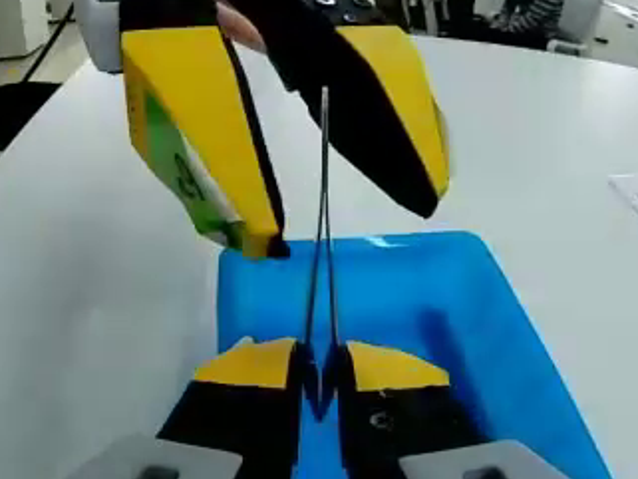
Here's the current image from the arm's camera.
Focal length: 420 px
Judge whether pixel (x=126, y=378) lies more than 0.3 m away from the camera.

No

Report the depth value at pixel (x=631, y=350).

About 0.199 m

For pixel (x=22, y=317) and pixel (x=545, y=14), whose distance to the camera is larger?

Pixel (x=545, y=14)

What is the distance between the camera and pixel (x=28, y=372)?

About 0.166 m

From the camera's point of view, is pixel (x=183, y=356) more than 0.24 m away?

No

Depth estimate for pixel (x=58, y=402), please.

About 0.159 m

